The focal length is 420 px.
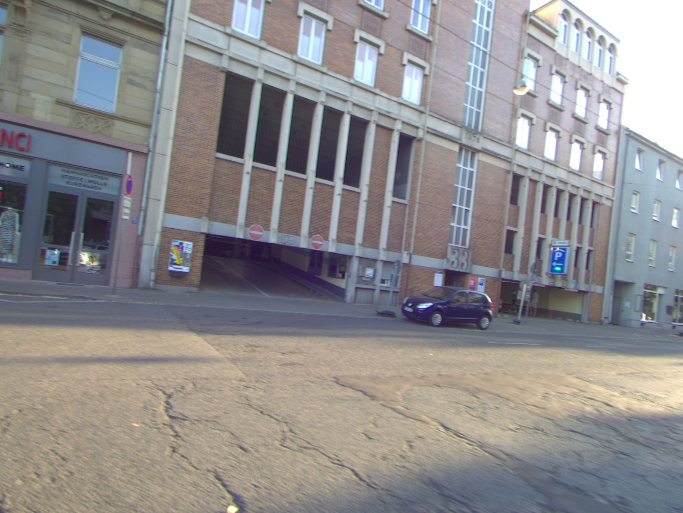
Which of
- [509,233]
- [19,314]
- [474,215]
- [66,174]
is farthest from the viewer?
[509,233]

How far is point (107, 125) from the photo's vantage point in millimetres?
14266

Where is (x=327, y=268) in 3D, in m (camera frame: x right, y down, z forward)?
(-0.68, 0.59, 21.47)

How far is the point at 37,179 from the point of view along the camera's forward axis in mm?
13385

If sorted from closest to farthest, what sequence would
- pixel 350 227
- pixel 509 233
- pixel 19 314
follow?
pixel 19 314, pixel 350 227, pixel 509 233

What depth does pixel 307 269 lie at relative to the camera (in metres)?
23.8

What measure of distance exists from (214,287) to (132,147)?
5852 millimetres

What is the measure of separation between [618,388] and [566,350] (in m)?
4.83

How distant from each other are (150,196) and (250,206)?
345 cm

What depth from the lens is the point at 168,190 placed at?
15101 millimetres

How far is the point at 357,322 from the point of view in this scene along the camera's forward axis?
1333 centimetres

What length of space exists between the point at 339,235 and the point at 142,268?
7.70 meters

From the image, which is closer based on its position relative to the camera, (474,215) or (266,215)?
(266,215)

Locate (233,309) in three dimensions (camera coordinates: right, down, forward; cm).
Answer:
(-336, 160, 1341)

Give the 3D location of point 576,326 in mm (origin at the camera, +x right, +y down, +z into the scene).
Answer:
(14493, 4130, 24938)

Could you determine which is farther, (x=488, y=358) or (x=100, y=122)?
(x=100, y=122)

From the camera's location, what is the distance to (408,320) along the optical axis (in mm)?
16656

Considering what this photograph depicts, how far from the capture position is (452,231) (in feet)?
71.1

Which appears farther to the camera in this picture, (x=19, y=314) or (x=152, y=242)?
(x=152, y=242)

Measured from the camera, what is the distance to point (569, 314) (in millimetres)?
29102

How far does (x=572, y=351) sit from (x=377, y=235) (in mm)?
9740

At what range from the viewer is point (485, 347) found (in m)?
10.4

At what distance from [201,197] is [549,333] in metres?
16.0
